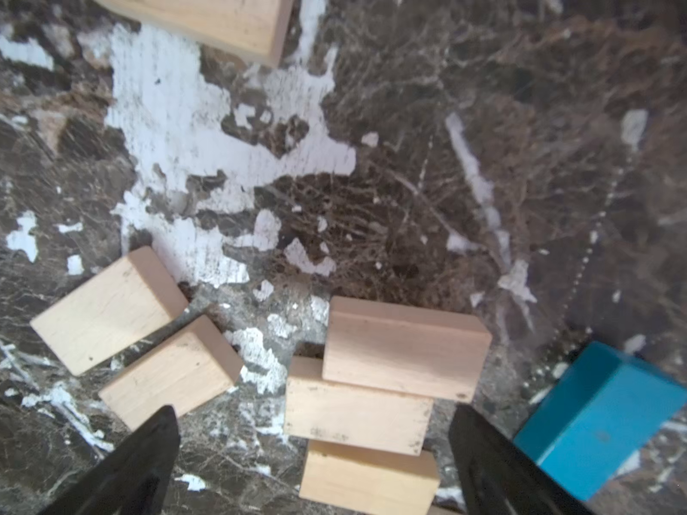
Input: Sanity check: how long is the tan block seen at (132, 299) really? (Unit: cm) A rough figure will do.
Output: 6
